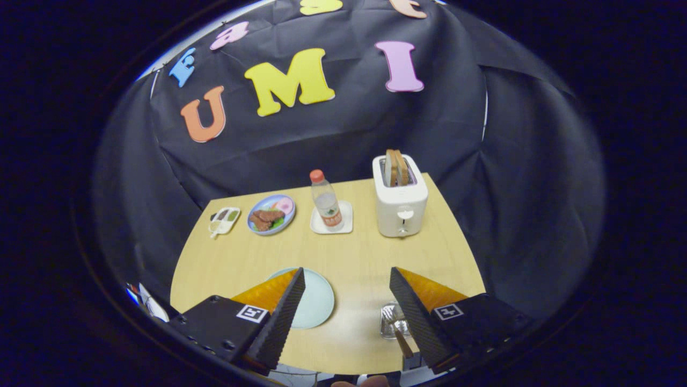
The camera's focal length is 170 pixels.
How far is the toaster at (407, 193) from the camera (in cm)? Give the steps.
Physical size ≈ 11.9 cm
Endpoints: (376, 197), (428, 192)
Apparent size = √((428 - 376)² + (197 - 192)²) = 52 px
Depth = focal length × physical size / apparent size = 170 × 11.9 / 52 = 38.9 cm
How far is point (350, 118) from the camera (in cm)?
63.6
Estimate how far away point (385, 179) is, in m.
0.444
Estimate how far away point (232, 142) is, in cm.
64.7
